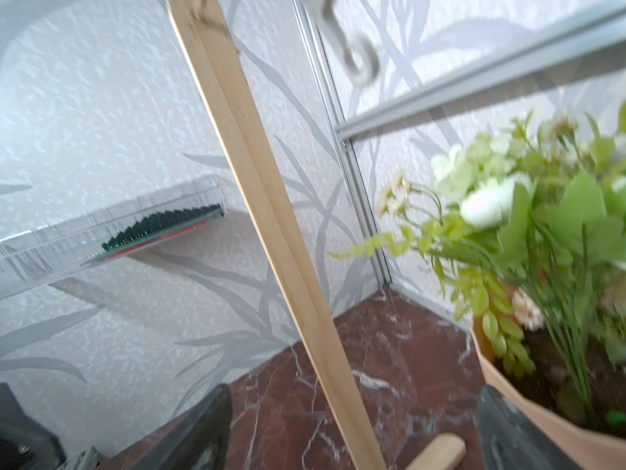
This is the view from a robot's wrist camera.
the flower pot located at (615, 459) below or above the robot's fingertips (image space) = Below.
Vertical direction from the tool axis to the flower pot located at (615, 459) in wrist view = Down.
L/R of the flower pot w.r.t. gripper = Right.
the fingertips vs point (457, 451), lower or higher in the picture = Higher.
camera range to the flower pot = 15 cm.
